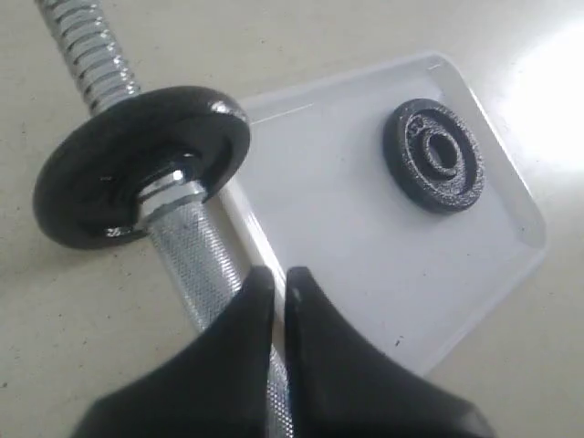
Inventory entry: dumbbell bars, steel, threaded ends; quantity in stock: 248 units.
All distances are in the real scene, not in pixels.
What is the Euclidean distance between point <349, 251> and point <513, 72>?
roughly 28.3 cm
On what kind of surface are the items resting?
The items are resting on a plain, pale, slightly glossy surface.
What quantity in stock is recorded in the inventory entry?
248 units
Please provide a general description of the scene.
A metal dumbbell bar with a threaded end and a knurled grip lies on a pale surface, with a black weight plate fitted on it. Beside it is a shallow white tray holding a smaller black disc with a raised ring around its central hole. The dark jaws of a gripper are visible at the bottom of the view.
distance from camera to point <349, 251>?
roughly 27.7 cm
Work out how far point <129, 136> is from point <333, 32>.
roughly 24.3 cm
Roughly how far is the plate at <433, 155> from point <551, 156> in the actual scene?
roughly 15.0 cm
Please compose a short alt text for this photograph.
A dumbbell bar with a black weight plate lies beside a white tray containing a small black disc.
